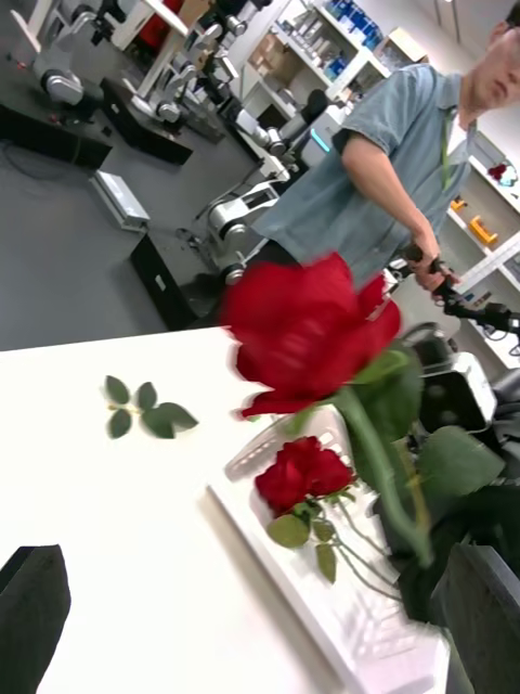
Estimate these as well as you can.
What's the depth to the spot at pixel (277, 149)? 6.9 feet
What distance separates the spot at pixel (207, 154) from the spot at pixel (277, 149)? 9.7 feet
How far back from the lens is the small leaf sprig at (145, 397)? 2.0 feet
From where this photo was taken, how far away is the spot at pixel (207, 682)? 1.4 feet
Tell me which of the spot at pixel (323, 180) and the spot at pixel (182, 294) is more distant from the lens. the spot at pixel (182, 294)
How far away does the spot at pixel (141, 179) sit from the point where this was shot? 10.0 feet
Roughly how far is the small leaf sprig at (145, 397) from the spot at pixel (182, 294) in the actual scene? 5.0 feet
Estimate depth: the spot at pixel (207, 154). 15.5 feet
